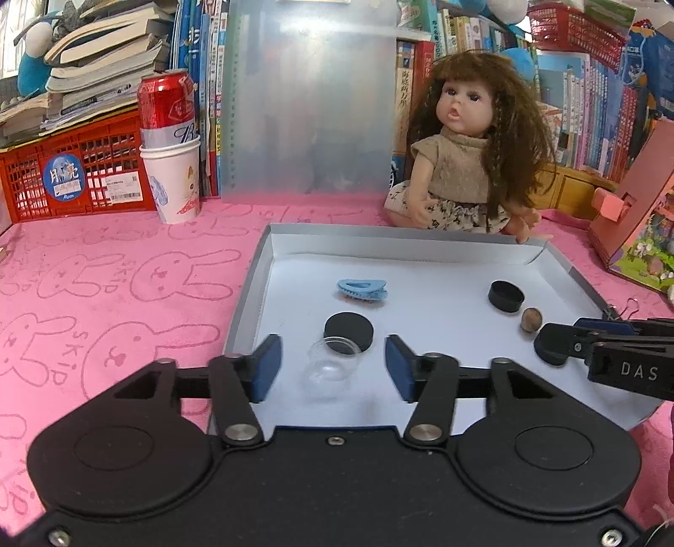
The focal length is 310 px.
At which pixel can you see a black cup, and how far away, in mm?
[506, 296], 243 mm

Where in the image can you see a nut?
[530,320]

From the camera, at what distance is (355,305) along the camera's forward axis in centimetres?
23.9

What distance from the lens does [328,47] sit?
1.100 feet

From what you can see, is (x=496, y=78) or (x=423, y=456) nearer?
(x=423, y=456)

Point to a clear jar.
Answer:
(331, 364)

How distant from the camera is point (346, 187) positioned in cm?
41.2

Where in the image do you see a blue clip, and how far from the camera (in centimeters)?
(362, 289), 23.8 centimeters

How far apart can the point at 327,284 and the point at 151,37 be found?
0.37 m

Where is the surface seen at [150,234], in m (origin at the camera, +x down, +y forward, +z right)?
(-0.036, 0.323, -0.218)

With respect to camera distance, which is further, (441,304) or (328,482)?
(441,304)

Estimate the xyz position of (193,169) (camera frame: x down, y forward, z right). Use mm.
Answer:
(-113, 331, -168)

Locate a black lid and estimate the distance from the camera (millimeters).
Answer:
(349, 331), 207 millimeters

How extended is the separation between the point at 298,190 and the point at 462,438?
38.2 centimetres

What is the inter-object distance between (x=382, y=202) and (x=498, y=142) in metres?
0.17

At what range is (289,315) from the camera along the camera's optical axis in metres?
0.22

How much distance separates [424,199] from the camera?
32.9 centimetres

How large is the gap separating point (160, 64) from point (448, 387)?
0.44 meters

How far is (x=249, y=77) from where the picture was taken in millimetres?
344

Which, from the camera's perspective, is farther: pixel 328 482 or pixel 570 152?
pixel 570 152

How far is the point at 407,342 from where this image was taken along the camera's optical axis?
0.691 feet

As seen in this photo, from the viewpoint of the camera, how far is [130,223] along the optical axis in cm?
34.6

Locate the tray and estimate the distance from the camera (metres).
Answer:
(252, 286), 0.215 metres
